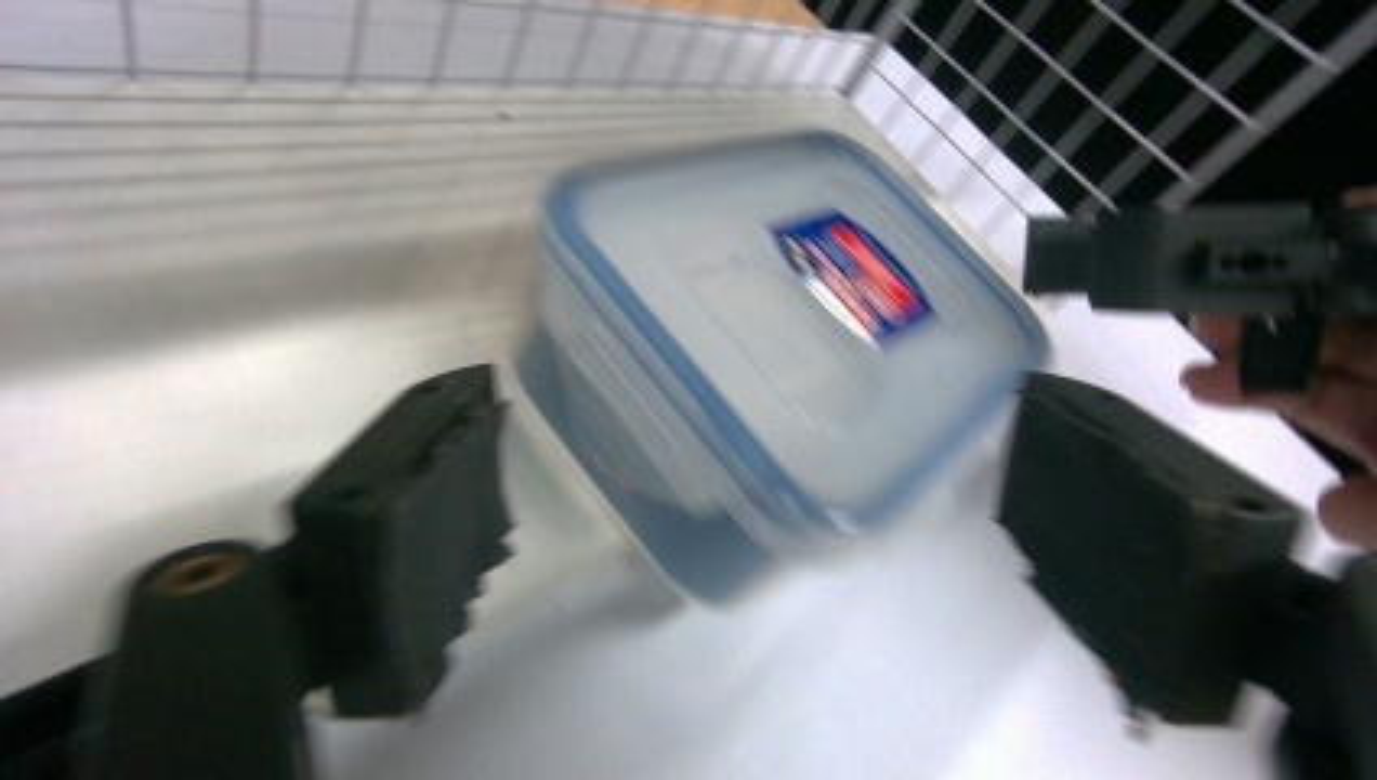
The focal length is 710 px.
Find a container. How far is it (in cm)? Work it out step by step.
Position in the image: (797, 339)
Edge pixels: (591, 170), (910, 490)
Apparent span = sqrt((910 - 591)**2 + (490 - 170)**2) = 452 px
Real span ~ 9.0 cm
Distance = focal length * real span / apparent span = 710 * 9.0 / 452 = 14.1 cm
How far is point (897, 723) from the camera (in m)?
0.17
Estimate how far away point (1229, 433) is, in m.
0.36
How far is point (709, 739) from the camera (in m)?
0.15
